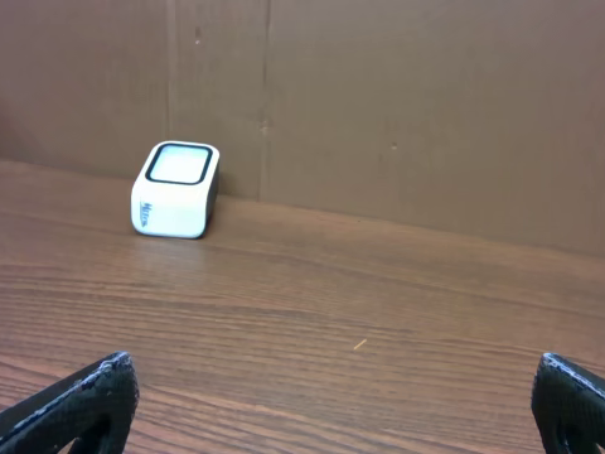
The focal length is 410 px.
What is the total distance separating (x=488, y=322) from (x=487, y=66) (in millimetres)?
330

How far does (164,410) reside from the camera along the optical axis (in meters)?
0.297

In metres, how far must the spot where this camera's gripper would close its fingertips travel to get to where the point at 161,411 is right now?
0.247

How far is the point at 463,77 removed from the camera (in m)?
0.528

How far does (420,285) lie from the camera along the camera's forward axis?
0.472 meters

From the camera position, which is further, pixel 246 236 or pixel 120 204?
pixel 120 204

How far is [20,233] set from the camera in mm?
501

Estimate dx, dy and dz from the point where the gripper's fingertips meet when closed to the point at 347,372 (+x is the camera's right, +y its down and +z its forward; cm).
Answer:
(3.1, 8.8, 24.8)

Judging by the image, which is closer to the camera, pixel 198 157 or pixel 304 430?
pixel 304 430

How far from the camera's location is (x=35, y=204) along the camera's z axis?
0.573 metres

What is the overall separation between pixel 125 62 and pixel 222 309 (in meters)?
0.420

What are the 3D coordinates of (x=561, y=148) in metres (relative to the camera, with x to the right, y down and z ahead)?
(0.360, -0.110, 0.539)

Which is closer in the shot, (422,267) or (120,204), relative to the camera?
(422,267)

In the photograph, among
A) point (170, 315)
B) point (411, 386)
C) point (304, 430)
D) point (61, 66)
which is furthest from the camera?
point (61, 66)

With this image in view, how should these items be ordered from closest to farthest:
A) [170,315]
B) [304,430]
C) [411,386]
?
1. [304,430]
2. [411,386]
3. [170,315]

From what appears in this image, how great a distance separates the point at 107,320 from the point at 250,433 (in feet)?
0.575

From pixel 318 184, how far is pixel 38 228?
368mm

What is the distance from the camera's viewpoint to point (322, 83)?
0.568 m

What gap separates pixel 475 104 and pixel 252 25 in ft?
1.051

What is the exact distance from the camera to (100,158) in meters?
0.685

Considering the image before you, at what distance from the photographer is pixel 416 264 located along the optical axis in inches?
20.42

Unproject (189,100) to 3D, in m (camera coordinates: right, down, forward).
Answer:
(-0.165, -0.187, 0.616)

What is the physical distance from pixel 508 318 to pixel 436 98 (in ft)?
0.989

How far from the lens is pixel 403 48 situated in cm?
52.8

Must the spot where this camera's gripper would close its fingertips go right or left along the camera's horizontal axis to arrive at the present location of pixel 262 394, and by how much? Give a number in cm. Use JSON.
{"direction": "left", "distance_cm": 3.7}

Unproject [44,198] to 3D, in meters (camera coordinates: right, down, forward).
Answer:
(-0.356, -0.039, 0.592)

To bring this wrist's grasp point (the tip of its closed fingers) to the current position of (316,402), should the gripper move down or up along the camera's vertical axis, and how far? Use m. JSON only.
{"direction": "down", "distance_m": 0.100}
